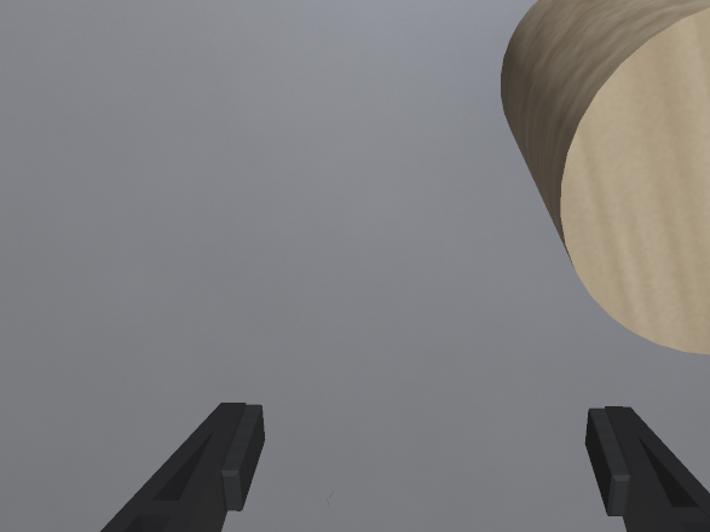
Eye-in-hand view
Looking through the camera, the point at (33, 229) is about 20 cm away.
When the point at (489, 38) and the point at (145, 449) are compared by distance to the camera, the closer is the point at (489, 38).
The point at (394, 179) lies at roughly 19 cm from the camera.
